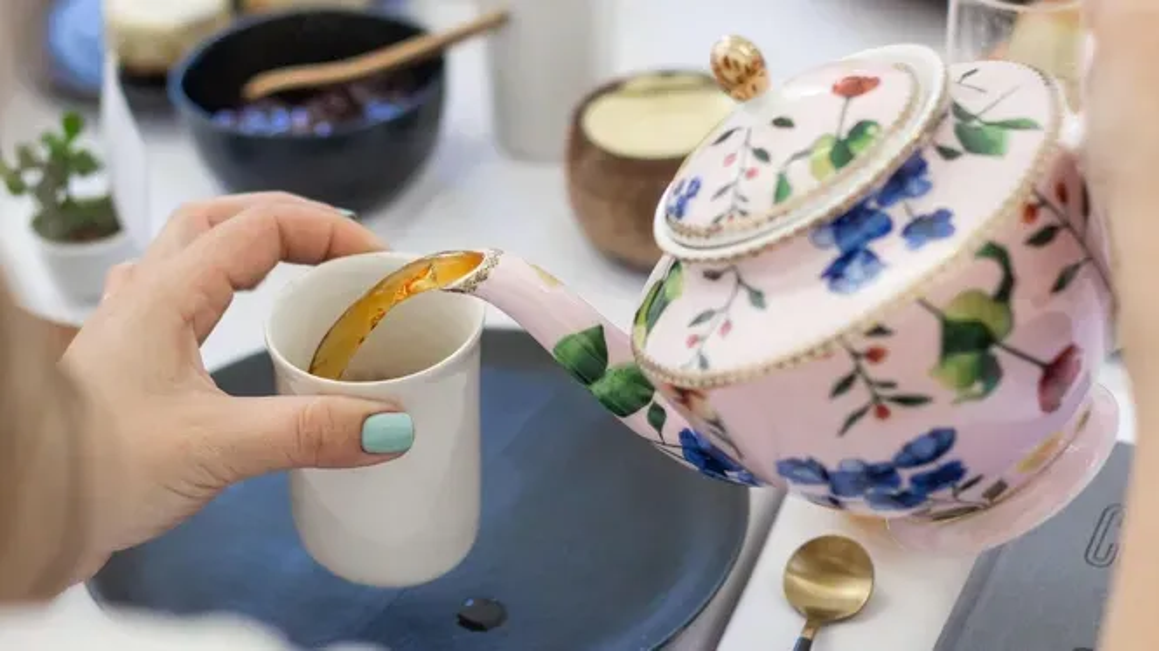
Compute the depth of the floral teapot at (x=865, y=298) in camera coordinates.
=> roughly 0.606m
Is the separation between the wooden bowl at (x=636, y=154) and the camera under 0.5m?
=> no
Camera distance of the spot at (x=674, y=489)?
=> roughly 0.797m
Is the bowl of dark food at (x=315, y=120) or is the teapot lid at (x=797, y=145) the farther one from the camera?
=> the bowl of dark food
